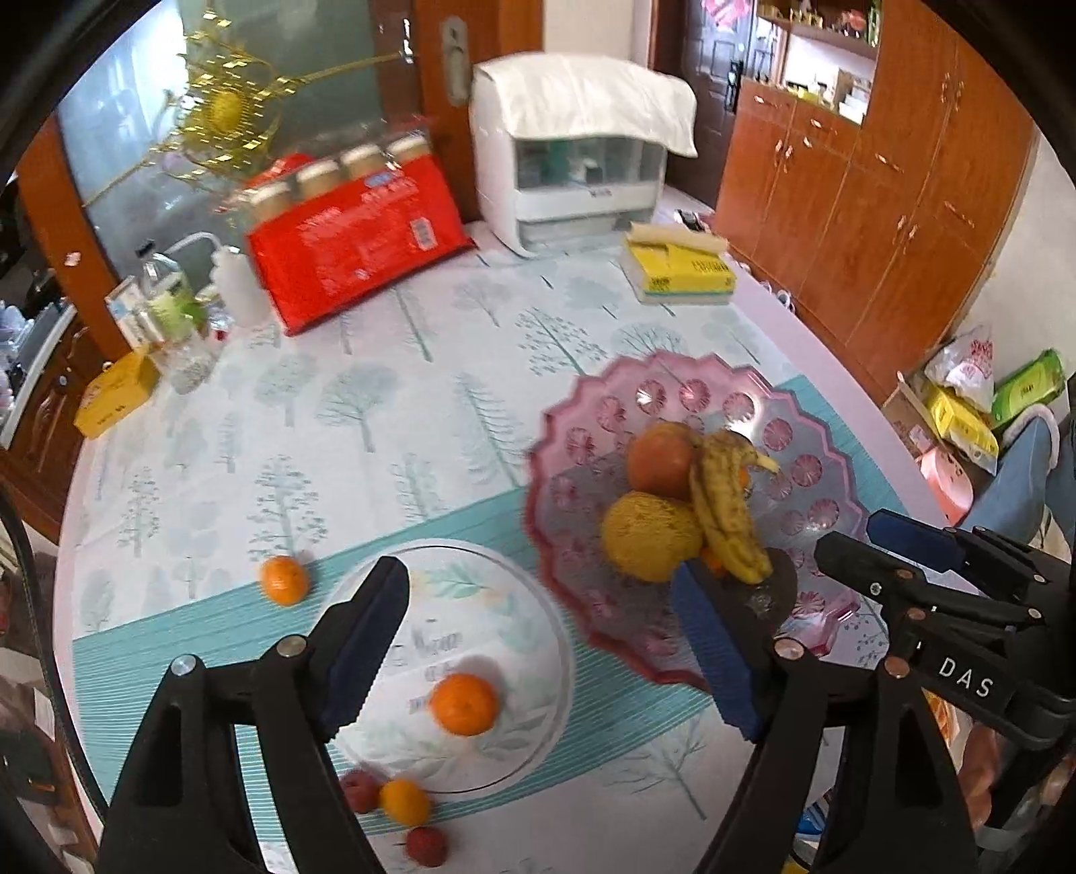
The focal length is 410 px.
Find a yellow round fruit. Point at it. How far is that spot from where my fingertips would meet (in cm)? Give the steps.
Where the fingertips would meet: pixel (534, 564), depth: about 13.1 cm
Yellow round fruit: pixel (649, 535), depth: about 25.4 cm
Forward = object depth - fingertip depth = 25.4 - 13.1 = 12.3 cm
Right of the fingertips: about 7.3 cm
Down from the fingertips: about 1.6 cm
Total distance = sqrt(forward^2 + right^2 + down^2) = sqrt(12.3^2 + 7.3^2 + 1.6^2) = 14.4 cm
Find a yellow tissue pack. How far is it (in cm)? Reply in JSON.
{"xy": [680, 273], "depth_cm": 45.9}
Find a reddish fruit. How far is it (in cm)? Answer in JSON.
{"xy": [663, 461], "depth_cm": 29.8}
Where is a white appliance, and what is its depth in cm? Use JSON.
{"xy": [579, 169], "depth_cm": 45.7}
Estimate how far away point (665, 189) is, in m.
2.582
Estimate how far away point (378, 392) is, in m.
0.412
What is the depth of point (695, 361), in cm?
34.6
